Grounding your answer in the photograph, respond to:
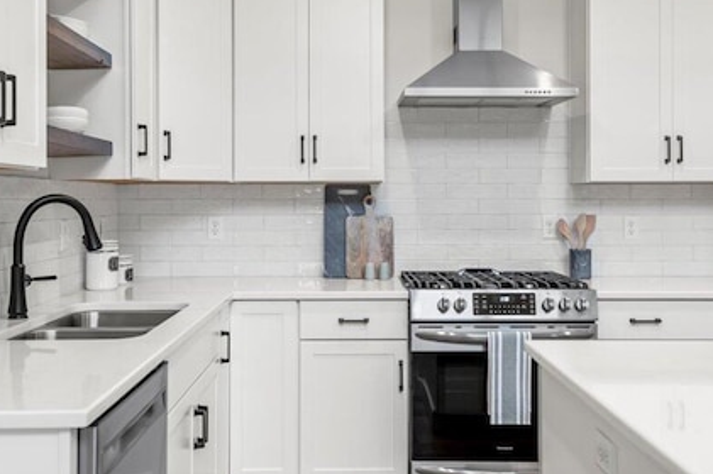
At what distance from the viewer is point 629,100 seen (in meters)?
3.65

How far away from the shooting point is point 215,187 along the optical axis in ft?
13.0

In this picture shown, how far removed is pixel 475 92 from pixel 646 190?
1.13 meters

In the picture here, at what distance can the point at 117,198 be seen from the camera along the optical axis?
3.94 m

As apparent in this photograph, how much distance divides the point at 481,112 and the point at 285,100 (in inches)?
39.4

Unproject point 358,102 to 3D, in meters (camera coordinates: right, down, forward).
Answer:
(0.01, -0.61, 3.62)

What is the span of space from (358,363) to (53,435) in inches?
78.6

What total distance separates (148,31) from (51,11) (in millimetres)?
377

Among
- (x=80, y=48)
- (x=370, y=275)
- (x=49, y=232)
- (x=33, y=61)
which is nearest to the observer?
(x=33, y=61)

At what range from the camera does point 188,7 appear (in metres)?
3.45

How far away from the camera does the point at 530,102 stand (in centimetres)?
377

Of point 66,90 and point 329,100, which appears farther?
point 329,100

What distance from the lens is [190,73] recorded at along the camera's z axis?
346cm

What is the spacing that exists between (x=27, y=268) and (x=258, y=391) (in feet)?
3.45

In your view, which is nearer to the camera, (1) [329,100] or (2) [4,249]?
(2) [4,249]

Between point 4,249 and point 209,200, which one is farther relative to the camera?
point 209,200

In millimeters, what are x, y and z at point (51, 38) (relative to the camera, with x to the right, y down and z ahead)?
(-905, -591, 2384)

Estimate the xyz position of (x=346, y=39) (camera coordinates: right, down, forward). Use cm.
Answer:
(-5, -89, 360)

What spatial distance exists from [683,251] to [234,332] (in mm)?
2257

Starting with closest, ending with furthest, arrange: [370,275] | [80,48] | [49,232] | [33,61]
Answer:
1. [33,61]
2. [80,48]
3. [49,232]
4. [370,275]

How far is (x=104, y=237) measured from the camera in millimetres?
3741

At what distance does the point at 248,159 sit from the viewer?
142 inches

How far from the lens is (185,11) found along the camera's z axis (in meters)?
3.43
